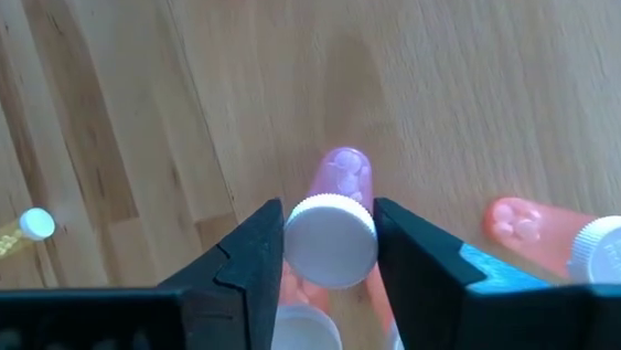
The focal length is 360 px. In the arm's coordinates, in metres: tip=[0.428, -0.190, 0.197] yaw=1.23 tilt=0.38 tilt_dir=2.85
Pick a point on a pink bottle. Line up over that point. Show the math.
Pink bottle: pixel (328, 233)
Where the gripper would land: (333, 212)
Error right in the image: about -0.002 m
Error up in the image: about -0.004 m
Image right, in the arm's axes = (cos(yaw), sin(yaw)) = (cos(1.23), sin(1.23)) = (0.334, 0.942)
Image up, in the arm's axes = (-sin(yaw), cos(yaw)) = (-0.942, 0.334)
Move = error right * image right + error up * image up = -0.002 * (0.334, 0.942) + (-0.004) * (-0.942, 0.334) = (0.003, -0.003) m
Target = tip + move = (0.428, -0.190) + (0.003, -0.003) = (0.431, -0.193) m
Length of the move = sqrt(0.003^2 + (-0.003)^2) = 0.004 m
Lined up to begin with (within 0.02 m)? 0.004 < 0.02, so yes
